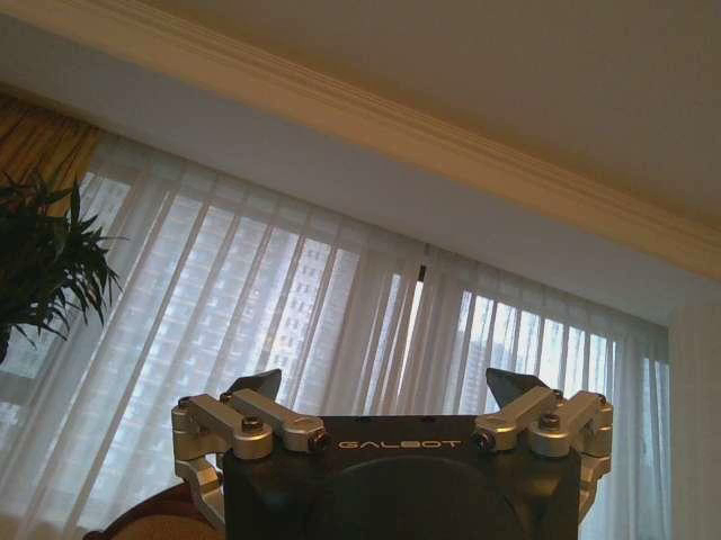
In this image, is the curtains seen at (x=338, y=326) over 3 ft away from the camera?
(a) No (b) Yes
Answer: (b)
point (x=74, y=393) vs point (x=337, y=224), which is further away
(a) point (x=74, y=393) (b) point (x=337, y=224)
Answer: (b)
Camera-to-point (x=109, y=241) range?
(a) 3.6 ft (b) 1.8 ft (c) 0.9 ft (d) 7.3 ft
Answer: (d)
